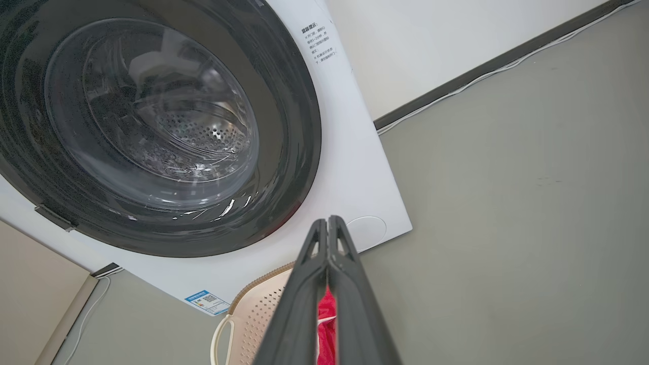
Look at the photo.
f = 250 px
Input: How far off is the point at (x=604, y=175) from whoever took this picture? Measure in cm. Answer in JSON.
Output: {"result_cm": 50.3}
Input: Range to the point at (x=180, y=194)? Measure in cm. Answer in JSON.
Output: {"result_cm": 48.1}
Input: distance camera the point at (x=466, y=269)
Measure in cm. Answer in JSON.
Output: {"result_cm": 51.2}
Input: Check whether the point at (x=330, y=203) lies at a greater depth than the point at (x=280, y=185). Answer in JSON.
Output: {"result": true}
Input: Looking at this photo, what's the depth of the point at (x=152, y=350)? Measure in cm. Answer in JSON.
Output: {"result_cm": 80.7}
Input: quick q: the point at (x=121, y=125) under 82 centimeters from the cam? Answer in JSON.
Output: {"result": true}
